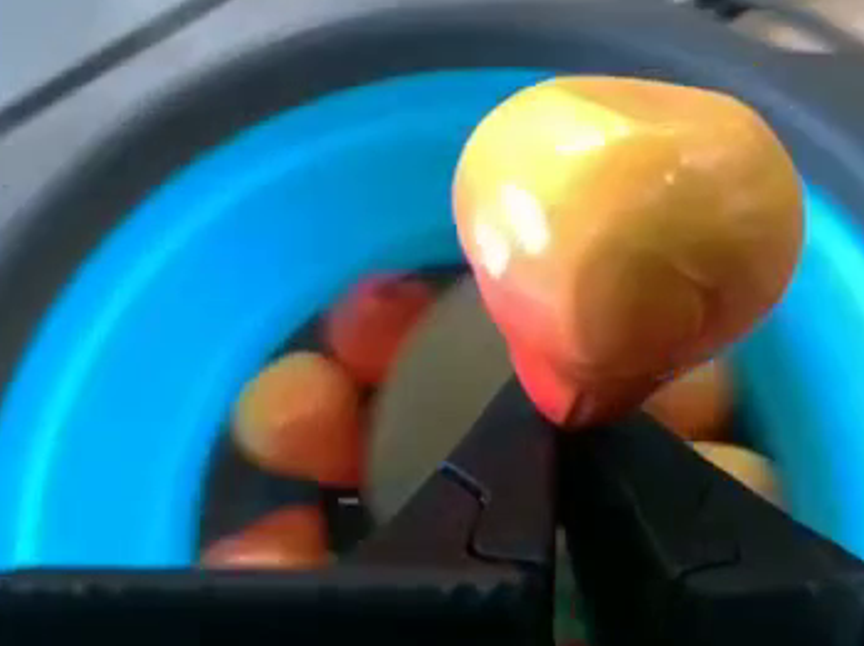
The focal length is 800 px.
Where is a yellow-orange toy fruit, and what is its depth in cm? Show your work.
Pixel: (625, 235)
Edge pixels: (481, 293), (786, 152)
Size in pixels = sqrt((786 - 481)^2 + (293 - 152)^2) = 336 px
Physical size ≈ 3.4 cm
Depth = focal length * physical size / size in pixels = 800 * 3.4 / 336 = 8.1 cm
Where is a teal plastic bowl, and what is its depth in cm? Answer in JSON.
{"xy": [82, 422], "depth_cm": 16.7}
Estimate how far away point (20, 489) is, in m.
0.15
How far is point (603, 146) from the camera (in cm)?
7.8
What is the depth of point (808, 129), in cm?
16.2
